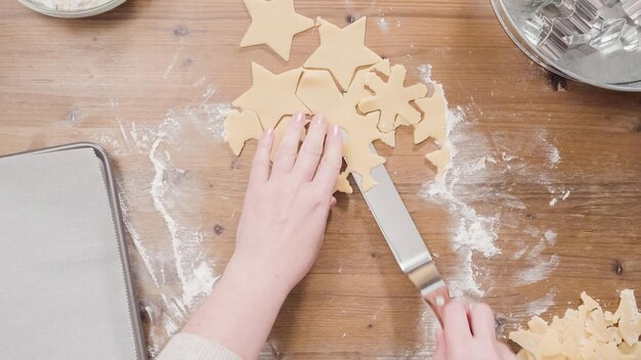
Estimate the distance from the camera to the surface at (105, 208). 104.8 cm
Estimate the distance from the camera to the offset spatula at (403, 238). 104.1 cm
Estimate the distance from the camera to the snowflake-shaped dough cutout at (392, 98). 106.6 cm
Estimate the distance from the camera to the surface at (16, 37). 106.4 cm
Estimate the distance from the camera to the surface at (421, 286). 103.9 cm
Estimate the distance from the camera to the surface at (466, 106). 107.5 cm
